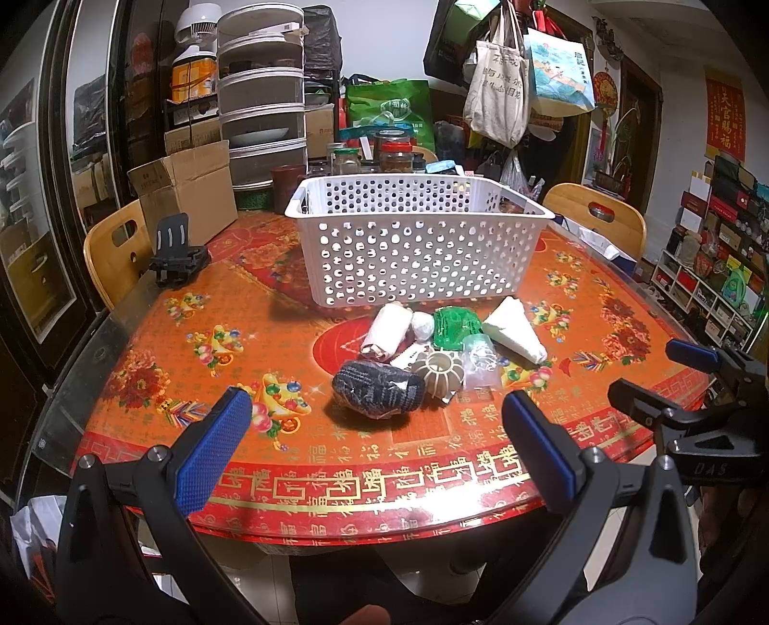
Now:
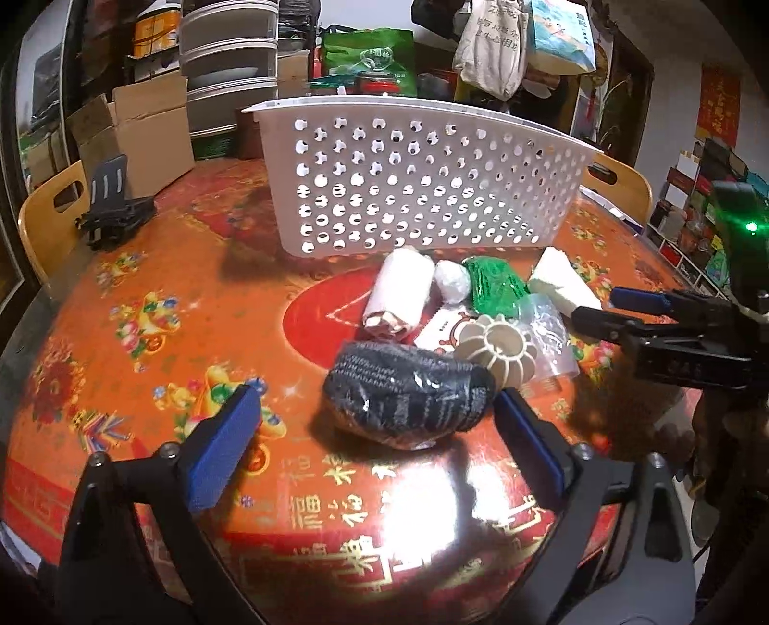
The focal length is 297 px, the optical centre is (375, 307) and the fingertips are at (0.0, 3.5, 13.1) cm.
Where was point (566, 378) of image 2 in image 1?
[498, 391]
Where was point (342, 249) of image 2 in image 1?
[353, 302]
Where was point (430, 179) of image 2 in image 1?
[408, 257]
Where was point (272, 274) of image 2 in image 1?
[306, 318]
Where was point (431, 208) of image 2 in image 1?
[411, 275]
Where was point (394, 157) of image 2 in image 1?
[383, 245]
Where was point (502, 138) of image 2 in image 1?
[459, 225]
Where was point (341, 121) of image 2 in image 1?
[347, 224]
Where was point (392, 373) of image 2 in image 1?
[367, 375]
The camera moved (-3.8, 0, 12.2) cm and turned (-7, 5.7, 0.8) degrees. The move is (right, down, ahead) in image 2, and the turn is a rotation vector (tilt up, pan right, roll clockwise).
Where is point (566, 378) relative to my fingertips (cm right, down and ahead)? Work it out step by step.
Same point in image 1: (498, 391)
Lens distortion: too large to triangulate
Depth by eye ≈ 17.5 cm
Right of the camera ≈ 13.6 cm
Down from the camera ≈ 5.0 cm
Offset = (right, down, depth) − fingertips = (13.6, 5.0, 17.5) − (0.0, 3.5, 13.1) = (13.6, 1.5, 4.4) cm
Between the fingers? no
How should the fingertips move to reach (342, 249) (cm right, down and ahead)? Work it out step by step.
Same point in image 1: (353, 302)
Lens distortion: small
Without the rotation = (353, 302) rotated by (7, -5.7, -0.8) degrees = (322, 266)
Parallax in x = 322 − 342 = -20 px
Pixels from centre = 322 − 375 = -53 px
Depth = (focal length × move right − pixels from centre × move ahead) / parallax = (297 × (-3.8) − (-53) × 12.2) / (-20) = (-1128.6 − (-646.6)) / (-20) = -482 / (-20) = 24.1 cm
Right of the camera = (x − centre x) × depth / focal length = (342 − 375) × 24.1 / 297 = -2.7 cm
Down from the camera = (y − centre y) × depth / focal length = (249 − 307) × 24.1 / 297 = -4.7 cm
Offset = (right, down, depth) − fingertips = (-2.7, -4.7, 24.1) − (0.0, 3.5, 13.1) = (-2.7, -8.2, 11.0) cm
Between the fingers? no
